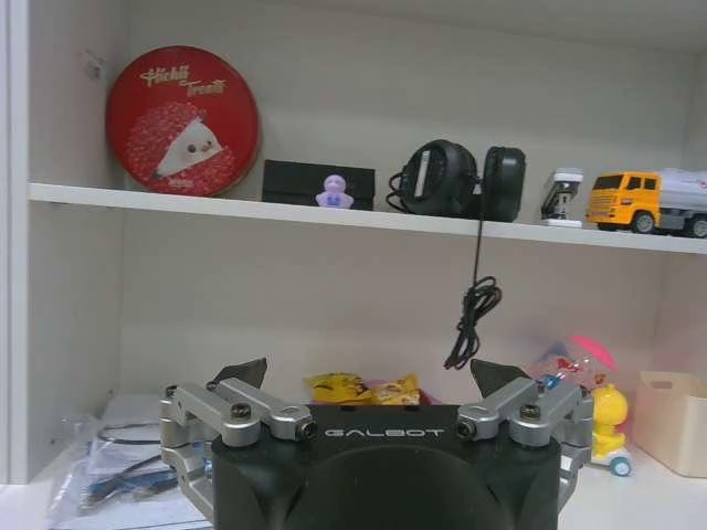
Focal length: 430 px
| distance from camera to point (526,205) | 75.4 cm |
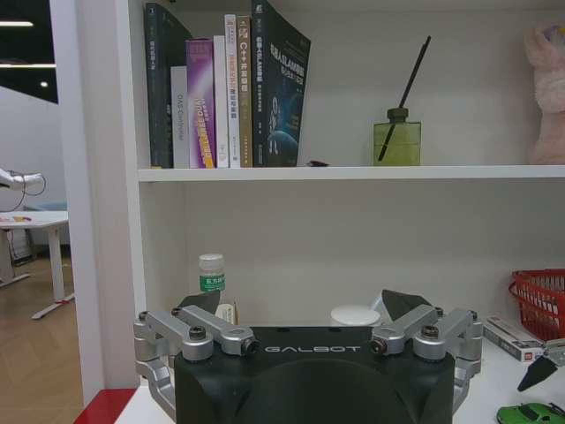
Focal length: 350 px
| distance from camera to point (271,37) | 55.6 cm |
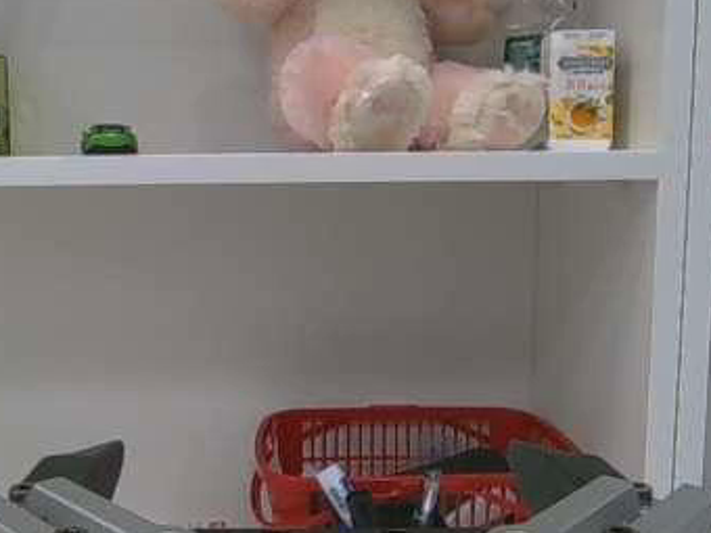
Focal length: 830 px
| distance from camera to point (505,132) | 56.2 cm |
